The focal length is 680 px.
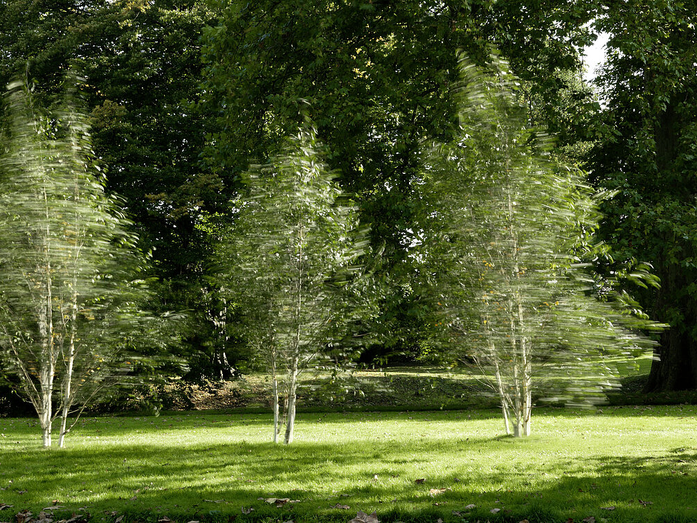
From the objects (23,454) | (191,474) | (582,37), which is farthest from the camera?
(582,37)

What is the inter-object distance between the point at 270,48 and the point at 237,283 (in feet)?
18.6

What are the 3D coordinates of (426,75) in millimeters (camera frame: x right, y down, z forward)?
(1573, -3751, 13802)

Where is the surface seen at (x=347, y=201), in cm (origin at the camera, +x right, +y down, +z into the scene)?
(-3, -97, 1088)

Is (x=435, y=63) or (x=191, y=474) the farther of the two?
(x=435, y=63)

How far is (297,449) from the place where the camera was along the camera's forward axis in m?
9.93

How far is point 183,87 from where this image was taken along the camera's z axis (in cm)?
2001

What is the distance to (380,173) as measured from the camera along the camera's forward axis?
14077 millimetres

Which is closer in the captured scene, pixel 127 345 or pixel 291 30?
pixel 127 345

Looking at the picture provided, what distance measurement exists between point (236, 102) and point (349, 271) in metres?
5.38

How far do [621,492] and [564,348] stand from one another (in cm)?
335

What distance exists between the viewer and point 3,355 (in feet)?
33.3

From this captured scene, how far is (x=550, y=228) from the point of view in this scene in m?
9.84

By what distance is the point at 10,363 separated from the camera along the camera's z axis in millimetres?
10464

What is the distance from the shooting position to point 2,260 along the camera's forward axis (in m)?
9.95

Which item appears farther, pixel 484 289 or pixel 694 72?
pixel 694 72

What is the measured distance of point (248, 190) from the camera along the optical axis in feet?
37.5

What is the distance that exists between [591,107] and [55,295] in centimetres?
1046

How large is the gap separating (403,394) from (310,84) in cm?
1110

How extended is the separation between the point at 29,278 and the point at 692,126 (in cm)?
1263

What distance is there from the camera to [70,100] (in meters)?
11.3

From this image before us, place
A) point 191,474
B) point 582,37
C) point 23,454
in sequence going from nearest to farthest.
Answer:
point 191,474 < point 23,454 < point 582,37

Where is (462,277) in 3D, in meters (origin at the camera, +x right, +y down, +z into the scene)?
(1.70, 0.24, 10.28)
